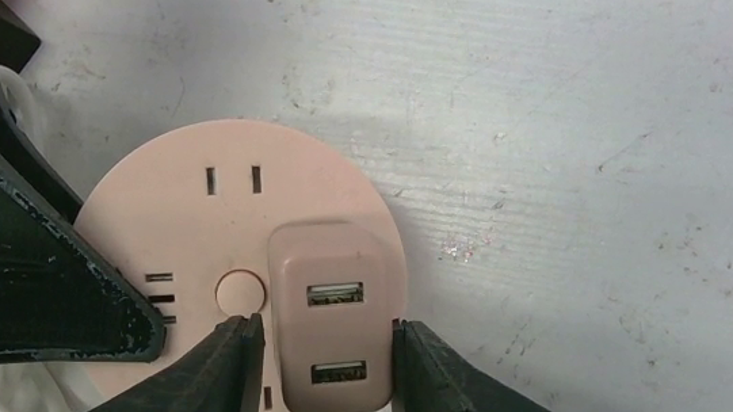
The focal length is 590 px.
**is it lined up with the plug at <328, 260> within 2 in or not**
Yes.

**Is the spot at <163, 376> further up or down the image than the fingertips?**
Down.

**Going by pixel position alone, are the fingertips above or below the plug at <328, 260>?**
Below.

